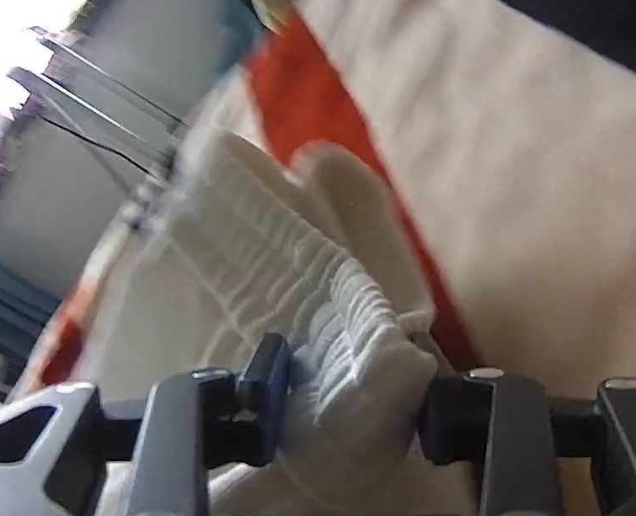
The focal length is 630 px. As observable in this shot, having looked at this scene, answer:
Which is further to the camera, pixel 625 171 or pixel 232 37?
pixel 232 37

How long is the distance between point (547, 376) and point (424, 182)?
5.56 inches

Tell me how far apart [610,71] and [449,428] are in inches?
7.53

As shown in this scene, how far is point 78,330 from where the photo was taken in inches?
28.33

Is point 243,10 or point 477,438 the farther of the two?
point 243,10

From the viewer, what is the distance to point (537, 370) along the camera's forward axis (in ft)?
0.617

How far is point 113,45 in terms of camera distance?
1.636 metres

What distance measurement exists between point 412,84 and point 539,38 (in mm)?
99

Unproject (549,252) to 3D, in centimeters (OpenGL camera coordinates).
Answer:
(8.1, 0.1, -21.0)

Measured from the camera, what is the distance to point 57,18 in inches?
68.35

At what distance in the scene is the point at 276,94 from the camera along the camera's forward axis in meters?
0.576

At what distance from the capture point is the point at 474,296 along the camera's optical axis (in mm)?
231

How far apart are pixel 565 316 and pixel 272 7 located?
4.028 ft

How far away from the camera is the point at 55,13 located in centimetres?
172.7

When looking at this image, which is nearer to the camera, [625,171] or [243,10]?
[625,171]

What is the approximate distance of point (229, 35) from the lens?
1536 millimetres

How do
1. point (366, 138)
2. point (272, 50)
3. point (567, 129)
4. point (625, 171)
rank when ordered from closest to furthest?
point (625, 171), point (567, 129), point (366, 138), point (272, 50)

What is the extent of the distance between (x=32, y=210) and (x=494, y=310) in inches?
75.40

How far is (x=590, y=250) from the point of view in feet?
0.636

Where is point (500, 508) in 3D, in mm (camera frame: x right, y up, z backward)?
(20, -28, -64)

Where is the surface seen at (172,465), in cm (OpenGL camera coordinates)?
(-1.8, -2.6, -7.5)

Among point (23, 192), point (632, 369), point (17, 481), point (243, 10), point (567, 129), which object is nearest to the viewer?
point (17, 481)

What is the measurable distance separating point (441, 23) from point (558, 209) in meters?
0.213
